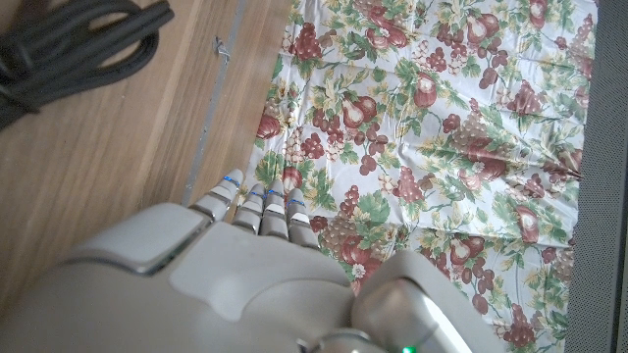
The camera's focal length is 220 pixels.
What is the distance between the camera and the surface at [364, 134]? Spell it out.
fifty-four centimetres
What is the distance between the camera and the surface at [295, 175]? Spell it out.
forty-nine centimetres
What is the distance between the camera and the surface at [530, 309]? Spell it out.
fifty-two centimetres
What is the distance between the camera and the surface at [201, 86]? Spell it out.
twenty-one centimetres
